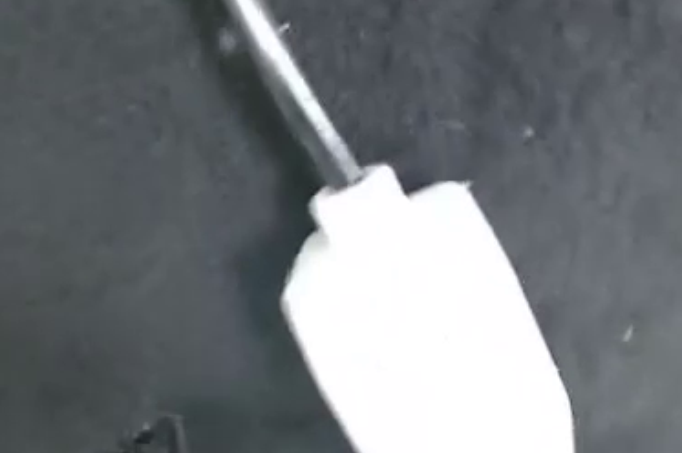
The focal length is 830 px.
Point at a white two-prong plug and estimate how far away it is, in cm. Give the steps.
Position in the image: (430, 344)
Opposite edges: (300, 346), (520, 287)
Span in pixels = sqrt((520 - 300)**2 + (346 - 287)**2) = 228 px
True span ~ 3.5 cm
Distance = focal length * true span / span in pixels = 830 * 3.5 / 228 = 12.7 cm
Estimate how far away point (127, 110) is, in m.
0.129
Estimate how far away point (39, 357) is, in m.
0.152
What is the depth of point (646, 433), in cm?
15.2
